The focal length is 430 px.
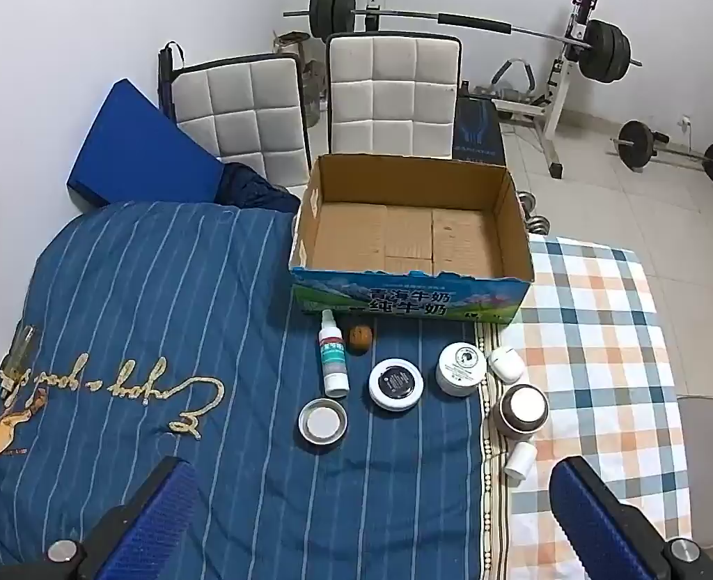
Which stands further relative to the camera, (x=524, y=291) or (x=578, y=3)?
(x=578, y=3)

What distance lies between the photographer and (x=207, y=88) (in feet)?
3.448

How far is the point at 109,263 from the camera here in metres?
0.684

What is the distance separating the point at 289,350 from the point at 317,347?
0.042m

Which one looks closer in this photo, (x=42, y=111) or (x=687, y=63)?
(x=42, y=111)

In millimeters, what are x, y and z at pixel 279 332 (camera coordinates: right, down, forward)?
(-115, 63, 633)

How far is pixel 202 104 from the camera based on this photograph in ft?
3.545

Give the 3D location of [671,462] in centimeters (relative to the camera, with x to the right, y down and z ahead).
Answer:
(48.7, 25.3, 48.8)

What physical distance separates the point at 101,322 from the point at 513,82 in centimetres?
229.1

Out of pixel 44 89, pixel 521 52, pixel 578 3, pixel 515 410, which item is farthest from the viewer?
pixel 521 52

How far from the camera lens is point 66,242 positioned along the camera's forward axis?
2.254ft

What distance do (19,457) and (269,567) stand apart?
44.3cm

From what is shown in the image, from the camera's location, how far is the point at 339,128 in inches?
51.06

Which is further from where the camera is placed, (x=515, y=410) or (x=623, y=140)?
(x=623, y=140)

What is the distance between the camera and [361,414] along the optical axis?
1.830ft

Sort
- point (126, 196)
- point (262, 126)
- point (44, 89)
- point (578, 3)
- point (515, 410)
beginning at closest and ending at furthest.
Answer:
point (515, 410) < point (44, 89) < point (126, 196) < point (262, 126) < point (578, 3)

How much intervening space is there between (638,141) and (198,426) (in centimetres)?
252.3

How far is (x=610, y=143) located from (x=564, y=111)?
0.359m

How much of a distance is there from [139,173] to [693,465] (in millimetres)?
1489

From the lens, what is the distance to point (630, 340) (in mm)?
615

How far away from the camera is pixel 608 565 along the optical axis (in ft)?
0.235

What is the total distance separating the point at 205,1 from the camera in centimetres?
113.0

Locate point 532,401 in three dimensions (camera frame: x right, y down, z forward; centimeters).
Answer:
(23.0, 14.2, 51.2)
